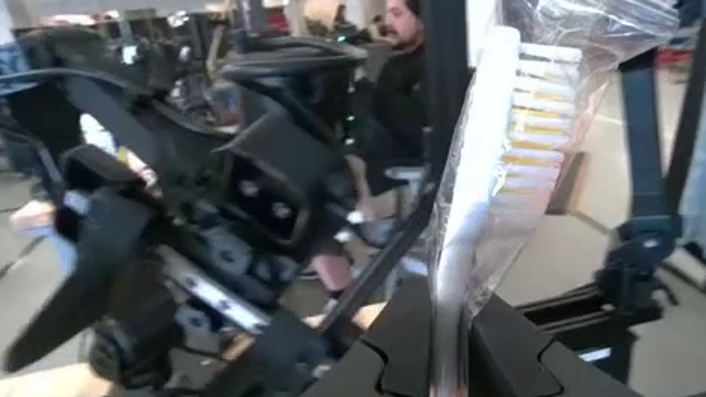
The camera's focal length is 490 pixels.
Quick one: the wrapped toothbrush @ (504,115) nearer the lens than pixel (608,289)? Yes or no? yes
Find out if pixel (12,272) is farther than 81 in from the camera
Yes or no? yes
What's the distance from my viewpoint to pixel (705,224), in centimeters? ~213.6 cm
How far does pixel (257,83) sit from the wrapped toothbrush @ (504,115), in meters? ~0.209 m
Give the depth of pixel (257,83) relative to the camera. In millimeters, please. ~278 mm
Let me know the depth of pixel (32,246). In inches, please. ~136.1 in
